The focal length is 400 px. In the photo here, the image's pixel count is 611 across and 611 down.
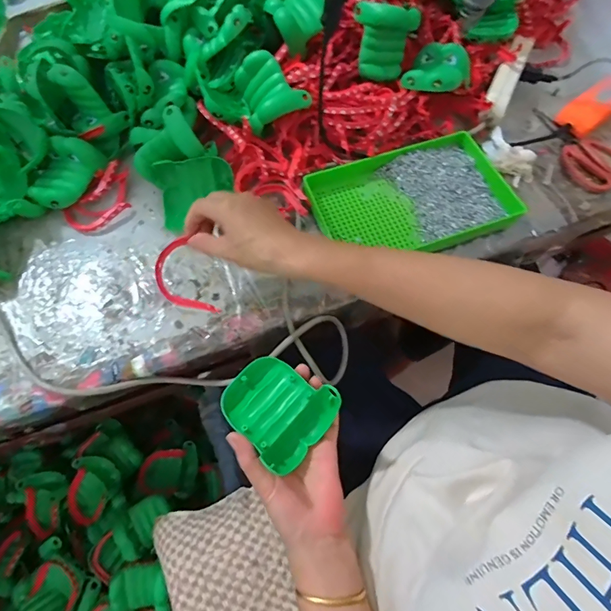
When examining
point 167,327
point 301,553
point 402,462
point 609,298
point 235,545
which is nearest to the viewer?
point 609,298

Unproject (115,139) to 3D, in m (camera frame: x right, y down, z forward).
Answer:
(-0.267, -0.235, 0.529)

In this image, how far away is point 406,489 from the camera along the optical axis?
408mm

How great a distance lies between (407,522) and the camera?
39.1 cm

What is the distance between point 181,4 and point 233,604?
30.26 inches

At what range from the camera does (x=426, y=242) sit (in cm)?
50.5

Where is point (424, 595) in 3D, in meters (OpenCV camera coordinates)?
(0.075, 0.182, 0.282)

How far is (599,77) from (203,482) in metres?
0.94

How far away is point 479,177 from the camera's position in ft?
1.78

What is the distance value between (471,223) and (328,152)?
0.21 m

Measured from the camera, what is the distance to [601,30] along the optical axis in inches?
27.30

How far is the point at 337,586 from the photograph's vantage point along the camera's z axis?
37.0 centimetres

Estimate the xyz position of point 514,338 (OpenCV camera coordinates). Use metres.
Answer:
(0.177, 0.025, 0.359)

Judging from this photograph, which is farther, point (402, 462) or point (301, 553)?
point (402, 462)

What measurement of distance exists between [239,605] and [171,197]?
0.51 metres

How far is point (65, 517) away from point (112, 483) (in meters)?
0.09

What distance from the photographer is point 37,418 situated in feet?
1.50

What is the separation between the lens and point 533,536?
26.3cm

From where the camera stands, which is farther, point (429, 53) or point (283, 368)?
point (429, 53)

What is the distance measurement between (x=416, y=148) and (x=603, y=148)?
0.28m

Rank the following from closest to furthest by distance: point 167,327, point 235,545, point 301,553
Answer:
1. point 301,553
2. point 167,327
3. point 235,545

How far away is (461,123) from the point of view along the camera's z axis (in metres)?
0.61
